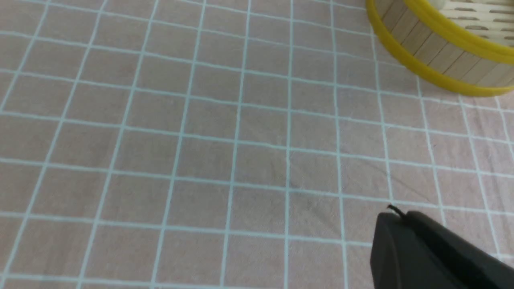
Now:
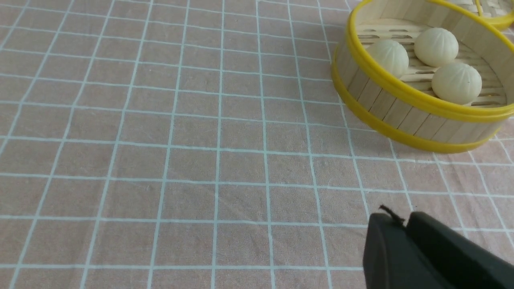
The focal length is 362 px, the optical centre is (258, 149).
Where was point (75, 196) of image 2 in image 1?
[102, 102]
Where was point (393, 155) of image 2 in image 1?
[419, 93]
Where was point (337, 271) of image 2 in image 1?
[348, 197]
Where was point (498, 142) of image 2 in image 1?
out of view
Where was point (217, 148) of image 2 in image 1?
[242, 70]
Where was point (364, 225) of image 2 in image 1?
[380, 158]
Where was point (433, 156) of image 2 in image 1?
[458, 98]
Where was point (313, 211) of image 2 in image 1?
[332, 140]
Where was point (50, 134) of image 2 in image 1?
[76, 39]
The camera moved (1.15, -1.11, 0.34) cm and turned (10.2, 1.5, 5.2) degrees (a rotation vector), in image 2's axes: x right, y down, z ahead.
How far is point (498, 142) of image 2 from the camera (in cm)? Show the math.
Same point in image 1: out of view, so can't triangulate
Estimated depth ≈ 43.3 cm
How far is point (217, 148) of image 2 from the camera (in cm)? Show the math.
Same point in image 1: (242, 70)
Lens distortion: small
With the camera's turn undone = (242, 70) rotated by (-10.2, -1.5, -5.2) degrees = (229, 138)
Parallax in x = 229 - 217 = 12 px
Pixels from centre = 229 - 258 = -29 px
Depth = (focal length * move right - pixels from centre * move ahead) / parallax = (362 * 1.15 - (-29) * 0.34) / 12 = (416.3 - (-9.86)) / 12 = 426.16 / 12 = 35.5 cm
